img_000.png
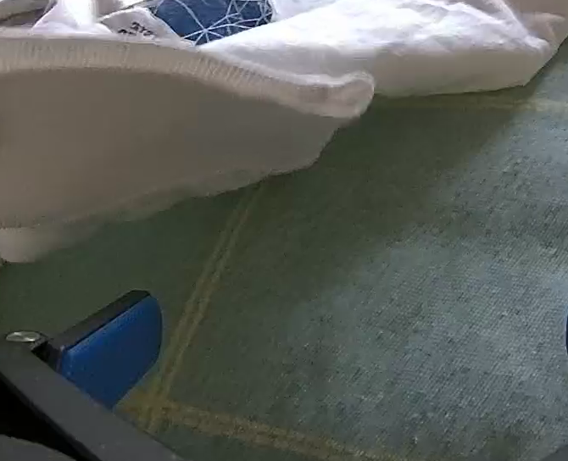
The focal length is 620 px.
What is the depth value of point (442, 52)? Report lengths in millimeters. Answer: about 231 millimetres
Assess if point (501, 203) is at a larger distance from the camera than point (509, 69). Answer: no
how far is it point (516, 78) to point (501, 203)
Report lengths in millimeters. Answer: about 67 millimetres
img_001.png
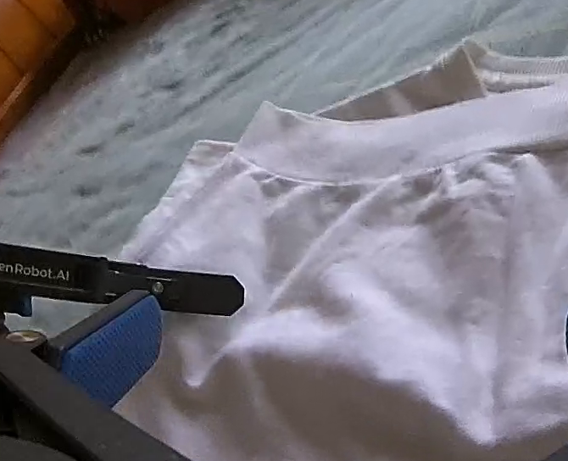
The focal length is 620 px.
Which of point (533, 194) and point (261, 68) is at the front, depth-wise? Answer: point (533, 194)
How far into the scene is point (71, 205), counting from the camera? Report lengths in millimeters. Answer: about 661 millimetres
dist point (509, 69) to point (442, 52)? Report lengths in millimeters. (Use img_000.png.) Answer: about 31 millimetres
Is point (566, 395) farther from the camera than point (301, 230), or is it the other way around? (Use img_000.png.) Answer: point (301, 230)
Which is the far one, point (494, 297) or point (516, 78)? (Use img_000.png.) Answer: point (516, 78)
